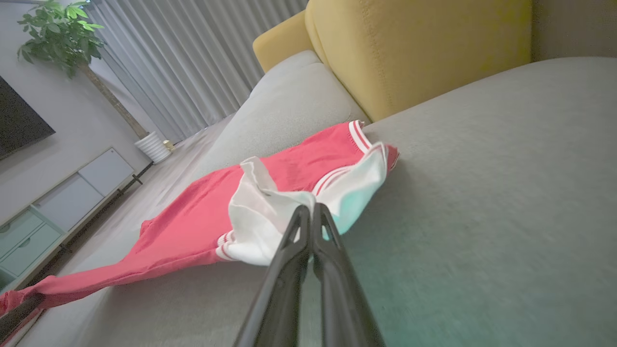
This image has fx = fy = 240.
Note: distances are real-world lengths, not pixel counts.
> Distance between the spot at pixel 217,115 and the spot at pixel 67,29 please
1.87 metres.
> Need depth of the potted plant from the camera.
2.34 metres.
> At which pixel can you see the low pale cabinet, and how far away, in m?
62,193, 1.91 metres
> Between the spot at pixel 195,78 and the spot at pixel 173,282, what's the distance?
3.96 metres.
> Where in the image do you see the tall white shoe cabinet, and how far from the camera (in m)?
No tall white shoe cabinet in this image.
